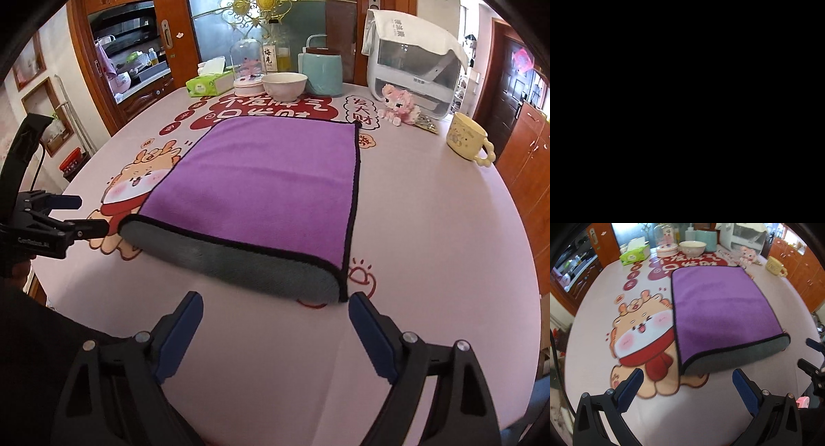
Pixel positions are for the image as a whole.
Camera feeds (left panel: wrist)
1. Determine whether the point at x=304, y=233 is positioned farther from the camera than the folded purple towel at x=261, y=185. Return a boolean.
False
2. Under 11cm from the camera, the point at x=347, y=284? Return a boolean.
False
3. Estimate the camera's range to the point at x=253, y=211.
I'd say 24.7cm.
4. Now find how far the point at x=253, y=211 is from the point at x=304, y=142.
About 16.1cm apart.
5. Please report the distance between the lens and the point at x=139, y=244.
22.7cm or so.
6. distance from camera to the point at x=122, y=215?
Roughly 27.2cm.
